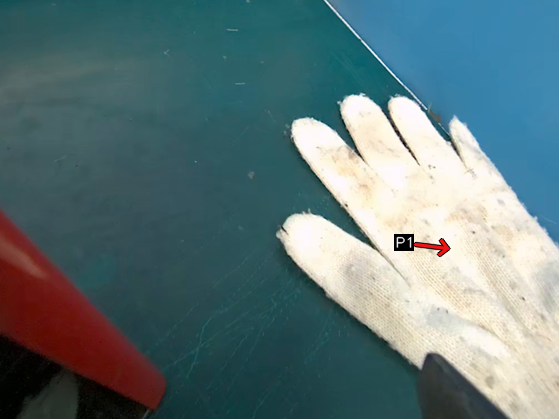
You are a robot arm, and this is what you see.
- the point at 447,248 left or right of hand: right
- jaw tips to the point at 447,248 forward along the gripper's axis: 120 mm
